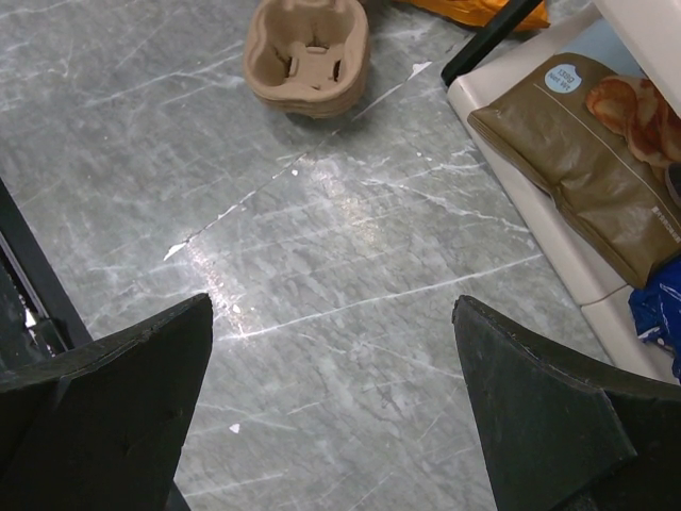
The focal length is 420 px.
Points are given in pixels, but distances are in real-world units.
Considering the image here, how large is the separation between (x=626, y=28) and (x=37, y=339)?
20.31 inches

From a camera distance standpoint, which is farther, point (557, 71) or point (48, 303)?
point (48, 303)

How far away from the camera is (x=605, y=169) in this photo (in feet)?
1.04

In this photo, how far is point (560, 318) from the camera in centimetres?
36.4

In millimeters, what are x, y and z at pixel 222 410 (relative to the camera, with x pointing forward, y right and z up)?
(380, -114, -143)

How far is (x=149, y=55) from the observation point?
448mm

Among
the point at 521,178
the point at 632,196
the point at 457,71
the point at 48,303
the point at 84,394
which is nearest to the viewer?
the point at 84,394

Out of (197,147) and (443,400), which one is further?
(197,147)

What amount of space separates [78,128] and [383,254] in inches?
13.90

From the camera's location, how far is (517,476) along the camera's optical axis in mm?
94

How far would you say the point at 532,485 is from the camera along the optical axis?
0.285 ft

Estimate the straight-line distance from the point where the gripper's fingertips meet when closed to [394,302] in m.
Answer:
0.24

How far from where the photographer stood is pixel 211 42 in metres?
0.44

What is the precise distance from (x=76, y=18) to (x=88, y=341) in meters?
0.36

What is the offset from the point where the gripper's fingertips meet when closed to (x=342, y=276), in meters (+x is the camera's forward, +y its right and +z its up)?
(0.240, 0.000, -0.003)

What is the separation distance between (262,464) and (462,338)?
0.988 feet

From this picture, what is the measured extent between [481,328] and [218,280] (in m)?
0.32

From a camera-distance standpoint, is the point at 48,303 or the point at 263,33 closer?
the point at 263,33

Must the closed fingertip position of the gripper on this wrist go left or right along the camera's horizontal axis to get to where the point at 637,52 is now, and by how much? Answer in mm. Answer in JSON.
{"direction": "right", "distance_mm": 130}

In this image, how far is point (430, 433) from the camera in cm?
35.9

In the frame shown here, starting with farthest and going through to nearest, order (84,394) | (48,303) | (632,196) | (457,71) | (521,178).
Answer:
(48,303), (457,71), (521,178), (632,196), (84,394)

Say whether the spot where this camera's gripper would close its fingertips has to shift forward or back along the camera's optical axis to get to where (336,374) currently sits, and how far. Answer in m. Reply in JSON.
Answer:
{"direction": "forward", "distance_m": 0.226}

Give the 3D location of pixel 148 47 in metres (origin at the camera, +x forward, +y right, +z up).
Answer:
(0.450, -0.217, 0.223)

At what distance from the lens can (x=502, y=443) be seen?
103 millimetres

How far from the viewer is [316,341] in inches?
15.03

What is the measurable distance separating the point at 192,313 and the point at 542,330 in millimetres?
324

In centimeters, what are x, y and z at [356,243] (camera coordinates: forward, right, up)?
(39.3, 0.8, 0.9)
